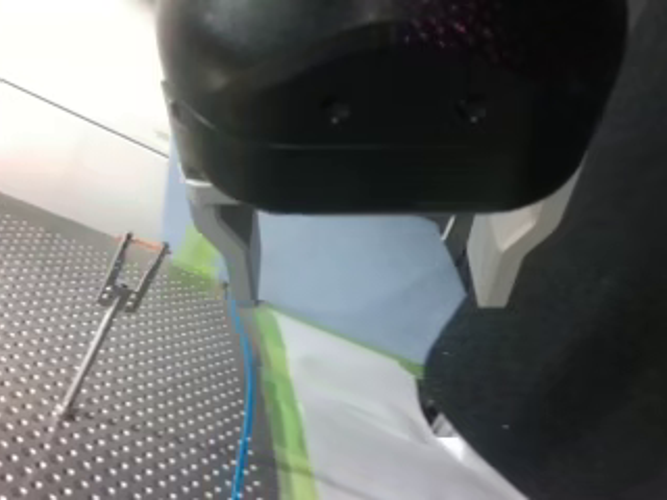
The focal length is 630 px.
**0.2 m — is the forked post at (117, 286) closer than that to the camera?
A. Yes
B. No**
B

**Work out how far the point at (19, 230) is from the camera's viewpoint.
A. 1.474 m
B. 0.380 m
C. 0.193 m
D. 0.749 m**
D

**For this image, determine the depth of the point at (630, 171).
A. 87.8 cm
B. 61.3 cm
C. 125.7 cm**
A

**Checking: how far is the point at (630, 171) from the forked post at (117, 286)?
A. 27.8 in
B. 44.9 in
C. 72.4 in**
A

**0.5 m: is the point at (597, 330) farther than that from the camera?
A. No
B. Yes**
B

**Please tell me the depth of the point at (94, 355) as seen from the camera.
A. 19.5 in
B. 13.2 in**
A

